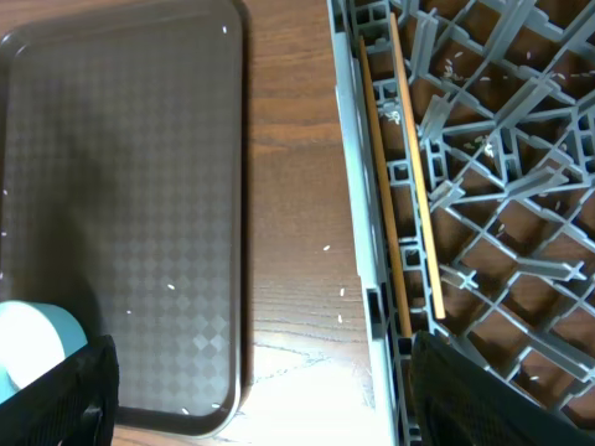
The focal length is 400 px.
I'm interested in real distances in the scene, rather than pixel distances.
The Euclidean distance from the spot at x=356, y=93 to the spot at x=227, y=114 measures 15cm.
The spot at x=53, y=66 is farther from the camera than the spot at x=450, y=131 by 10cm.
The z-distance from the camera to the spot at x=356, y=93 is 26cm.
From where the picture was taken, the spot at x=239, y=415 is about 35cm away.
Seen from the camera, the spot at x=283, y=336 lies at a depth of 35cm.
The distance from the camera to the spot at x=81, y=24 comes out to 41cm.
In this image, the depth of the spot at x=227, y=114 is roughly 37cm.
